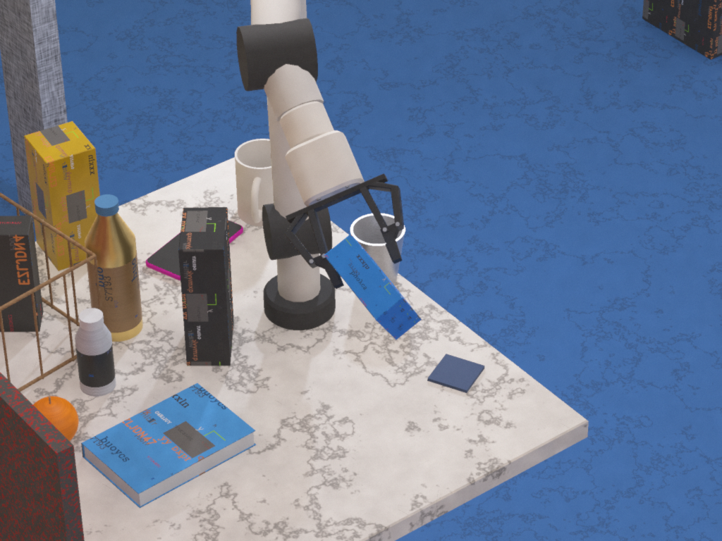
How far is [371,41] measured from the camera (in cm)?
513.2

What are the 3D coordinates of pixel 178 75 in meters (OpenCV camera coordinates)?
(-0.391, -0.416, 5.029)

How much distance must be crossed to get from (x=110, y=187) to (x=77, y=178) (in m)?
1.58

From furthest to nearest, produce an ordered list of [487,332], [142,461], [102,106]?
[102,106] → [487,332] → [142,461]

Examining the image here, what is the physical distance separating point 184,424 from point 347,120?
6.739 feet

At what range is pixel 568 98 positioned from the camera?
494.1cm

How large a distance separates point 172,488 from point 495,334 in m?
1.55

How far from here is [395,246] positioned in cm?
255.2

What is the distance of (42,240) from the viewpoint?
10.550 ft

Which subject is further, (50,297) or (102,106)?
(102,106)

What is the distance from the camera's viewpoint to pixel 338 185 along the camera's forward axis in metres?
2.55

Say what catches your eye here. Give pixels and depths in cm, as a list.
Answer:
- bottle [94,354]: 294.2 cm

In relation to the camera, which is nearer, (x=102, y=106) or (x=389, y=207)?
(x=389, y=207)

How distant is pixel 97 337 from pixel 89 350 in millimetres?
19

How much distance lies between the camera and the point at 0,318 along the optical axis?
2905 mm

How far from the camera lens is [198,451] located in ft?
9.39

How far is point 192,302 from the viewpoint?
2.97 metres

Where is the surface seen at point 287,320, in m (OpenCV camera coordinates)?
(-0.096, 0.065, 3.073)
